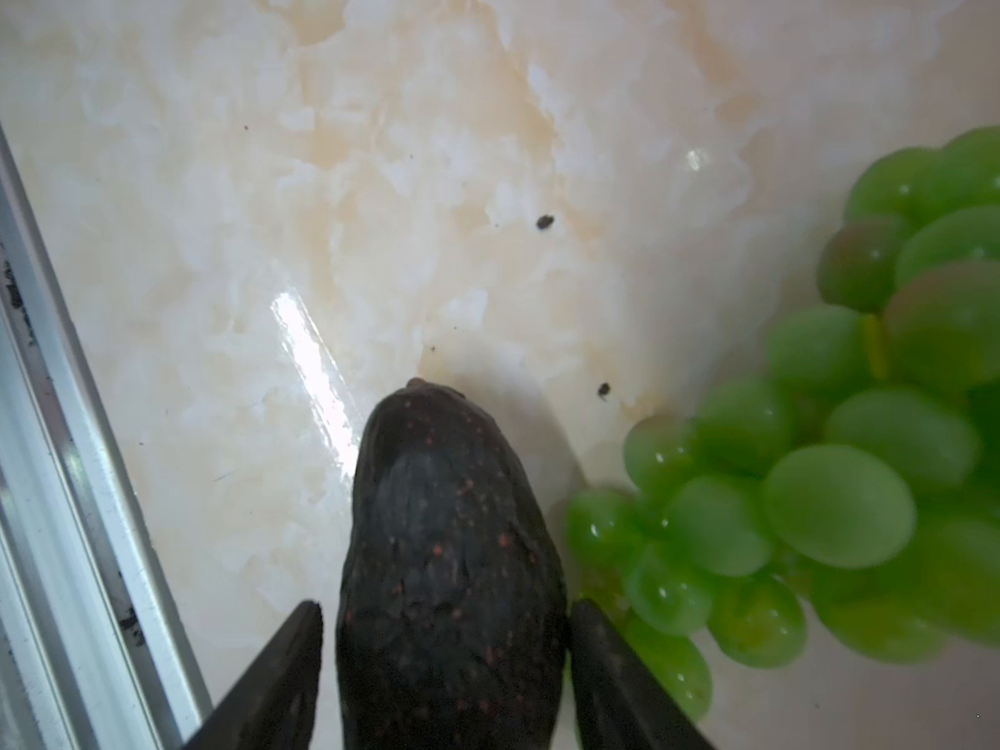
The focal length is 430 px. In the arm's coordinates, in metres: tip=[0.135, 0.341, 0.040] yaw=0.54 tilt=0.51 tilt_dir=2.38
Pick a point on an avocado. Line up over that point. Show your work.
Avocado: at (451, 626)
Spot straight below the gripper: (435, 622)
Error right in the picture ≈ 0.005 m
Error up in the picture ≈ 0.009 m
Picture right, in the arm's axes = (cos(yaw), sin(yaw)) = (cos(0.54), sin(0.54)) = (0.858, 0.514)
Picture up, in the arm's axes = (-sin(yaw), cos(yaw)) = (-0.514, 0.858)
Move = error right · picture right + error up · picture up = 0.005 · (0.858, 0.514) + 0.009 · (-0.514, 0.858) = (0.000, 0.010) m
Goal = tip + move = (0.135, 0.341) + (0.000, 0.010) = (0.135, 0.351) m
Length of the move = √(0.000² + 0.010²) = 0.010 m
Lined up before the move (within 0.02 m)? 0.010 < 0.02, so yes
